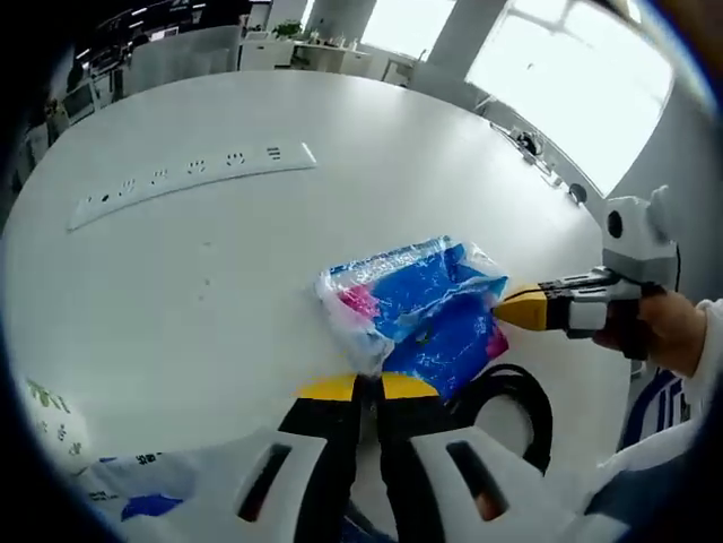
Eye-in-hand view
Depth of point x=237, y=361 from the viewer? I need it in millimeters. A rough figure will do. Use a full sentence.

Point x=237, y=361 sits 106 mm from the camera.

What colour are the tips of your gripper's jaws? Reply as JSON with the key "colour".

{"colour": "yellow"}

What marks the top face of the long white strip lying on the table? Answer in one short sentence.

It has a row of dark socket holes along it.

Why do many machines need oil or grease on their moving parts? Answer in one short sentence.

Lubrication reduces friction and wear between the parts.

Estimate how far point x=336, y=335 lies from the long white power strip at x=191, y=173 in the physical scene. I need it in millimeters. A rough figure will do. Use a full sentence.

Going straight from the long white power strip at x=191, y=173 to point x=336, y=335 covers 201 mm.

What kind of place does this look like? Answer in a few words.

A bright office-like room

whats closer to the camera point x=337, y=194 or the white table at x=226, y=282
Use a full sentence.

The nearer to the camera, of point x=337, y=194 and the white table at x=226, y=282, is the white table at x=226, y=282.

